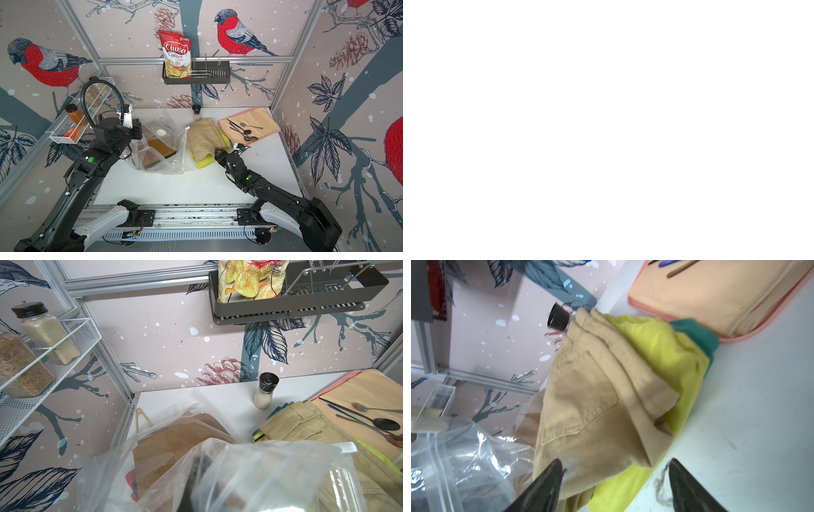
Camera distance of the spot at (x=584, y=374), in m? approximately 0.21 m
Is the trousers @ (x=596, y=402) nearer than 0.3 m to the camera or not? yes
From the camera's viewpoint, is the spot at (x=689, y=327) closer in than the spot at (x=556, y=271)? yes
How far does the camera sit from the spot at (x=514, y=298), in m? approximately 0.48 m
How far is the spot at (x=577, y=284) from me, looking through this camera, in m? approximately 0.47 m
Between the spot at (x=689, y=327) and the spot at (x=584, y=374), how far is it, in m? approximately 0.15 m
